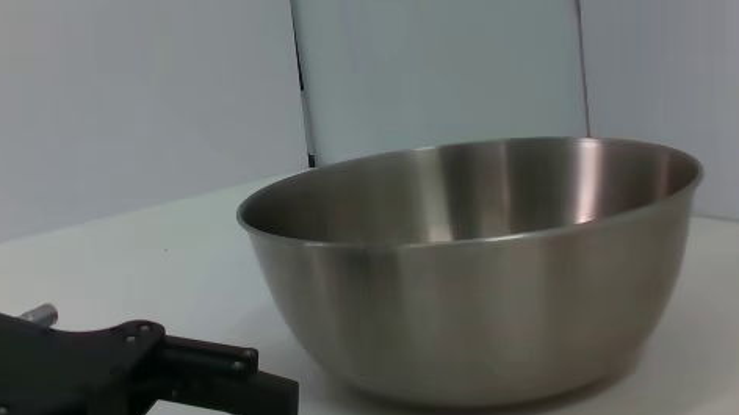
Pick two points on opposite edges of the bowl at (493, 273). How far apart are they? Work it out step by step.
Physical size ≈ 18.2 cm
Opposite edges: (274, 297), (683, 252)
Apparent size = √((683 - 274)² + (297 - 252)²) = 411 px
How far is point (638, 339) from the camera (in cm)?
41.4
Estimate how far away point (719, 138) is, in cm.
65.7
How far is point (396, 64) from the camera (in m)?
0.907
